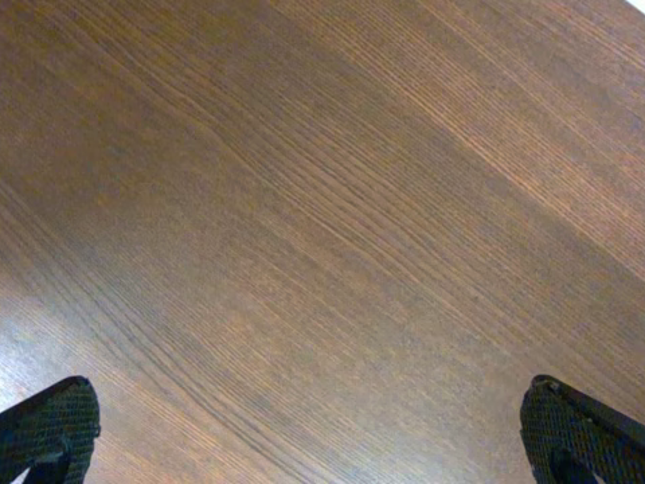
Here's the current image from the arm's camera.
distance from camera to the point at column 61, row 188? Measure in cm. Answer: 31.7 cm
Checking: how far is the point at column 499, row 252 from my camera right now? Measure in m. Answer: 0.316 m
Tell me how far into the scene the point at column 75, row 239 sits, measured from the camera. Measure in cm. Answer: 31.9 cm
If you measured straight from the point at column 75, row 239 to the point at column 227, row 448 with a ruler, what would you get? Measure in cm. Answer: 19.2 cm
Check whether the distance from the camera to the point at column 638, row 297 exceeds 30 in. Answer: nope
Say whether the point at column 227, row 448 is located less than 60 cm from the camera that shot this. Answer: yep
